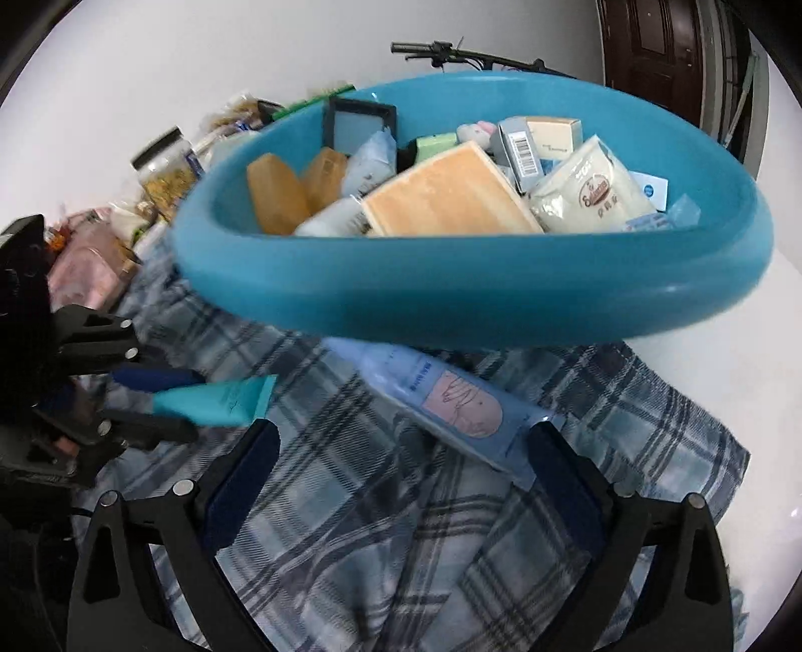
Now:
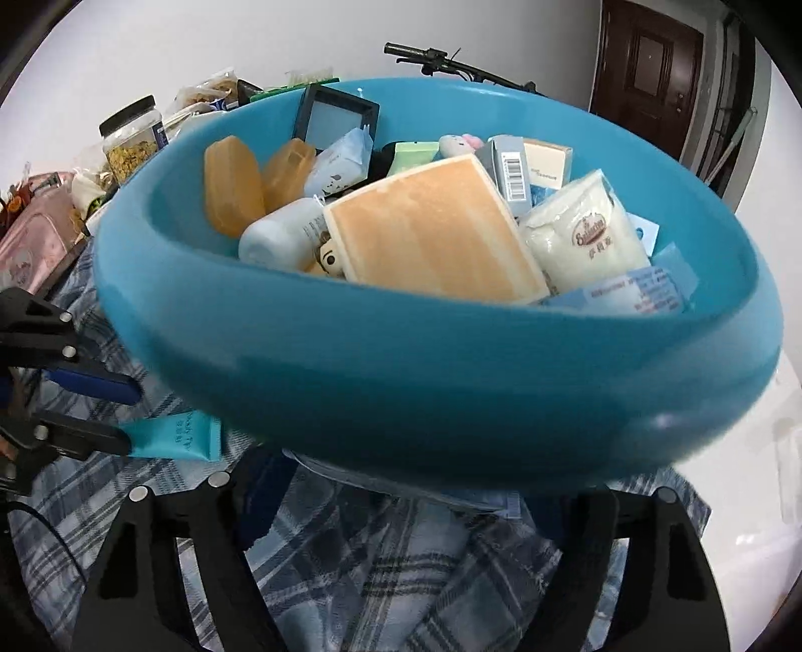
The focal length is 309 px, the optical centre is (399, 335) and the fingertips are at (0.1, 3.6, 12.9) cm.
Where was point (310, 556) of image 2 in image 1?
[372, 503]
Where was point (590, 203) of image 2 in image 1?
[591, 167]
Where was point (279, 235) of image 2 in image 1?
[326, 231]
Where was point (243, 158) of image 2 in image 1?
[282, 172]
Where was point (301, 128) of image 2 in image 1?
[328, 138]
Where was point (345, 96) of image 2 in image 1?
[362, 103]
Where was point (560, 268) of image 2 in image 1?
[569, 227]
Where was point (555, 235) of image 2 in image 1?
[563, 201]
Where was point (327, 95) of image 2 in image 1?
[345, 105]
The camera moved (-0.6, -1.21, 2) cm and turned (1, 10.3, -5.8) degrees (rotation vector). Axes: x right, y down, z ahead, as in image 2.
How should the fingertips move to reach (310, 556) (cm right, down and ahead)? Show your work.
Match in image 1: (372, 503)
Lens distortion: too large to triangulate
Depth: about 8.9 cm
Right of the camera: about -3.3 cm
Down from the camera: about 8.2 cm
From the fingertips = (right, down, depth) - fingertips = (-3.3, 8.2, 8.9) - (0.1, 3.6, 12.9) = (-3.4, 4.6, -4.0) cm
Would the fingertips close on that exact spot? no
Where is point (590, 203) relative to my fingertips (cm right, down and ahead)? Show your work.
Match in image 1: (591, 167)
Lens distortion: too large to triangulate
Depth: about 11.1 cm
Right of the camera: about 8.6 cm
Down from the camera: about -6.0 cm
From the fingertips = (right, down, depth) - fingertips = (8.6, -6.0, 11.1) - (0.1, 3.6, 12.9) = (8.5, -9.6, -1.8) cm
Would the fingertips close on that exact spot? no
